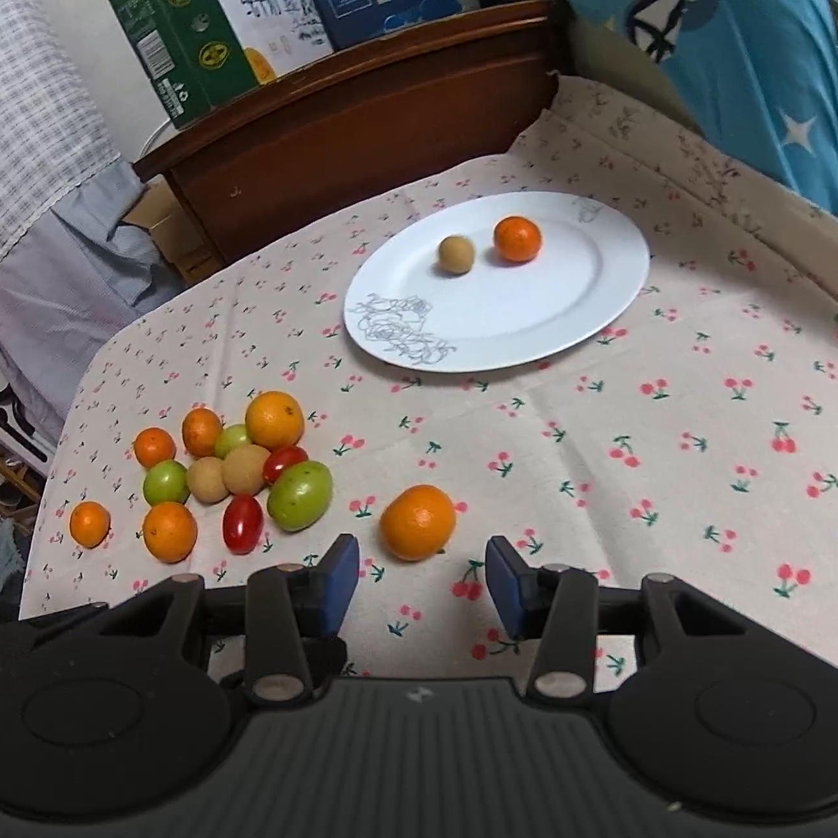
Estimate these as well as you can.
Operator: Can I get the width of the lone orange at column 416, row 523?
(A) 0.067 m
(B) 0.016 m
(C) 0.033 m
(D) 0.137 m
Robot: C
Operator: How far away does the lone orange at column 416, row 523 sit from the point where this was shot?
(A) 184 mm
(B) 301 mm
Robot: A
